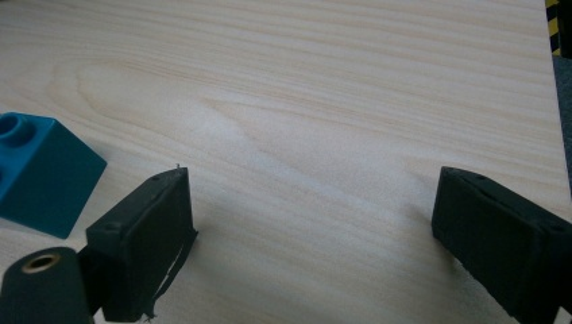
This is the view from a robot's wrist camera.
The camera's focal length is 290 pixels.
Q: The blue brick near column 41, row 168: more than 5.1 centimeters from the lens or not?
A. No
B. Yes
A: B
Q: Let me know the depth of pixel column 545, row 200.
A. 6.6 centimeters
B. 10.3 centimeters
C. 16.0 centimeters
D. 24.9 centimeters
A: B
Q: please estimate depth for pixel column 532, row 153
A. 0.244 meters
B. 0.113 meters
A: B
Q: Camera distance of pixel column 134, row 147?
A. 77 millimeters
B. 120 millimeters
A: B
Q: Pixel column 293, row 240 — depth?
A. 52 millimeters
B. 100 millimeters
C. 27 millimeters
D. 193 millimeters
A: B
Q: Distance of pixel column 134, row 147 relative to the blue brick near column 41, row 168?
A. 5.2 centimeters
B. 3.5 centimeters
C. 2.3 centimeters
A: B
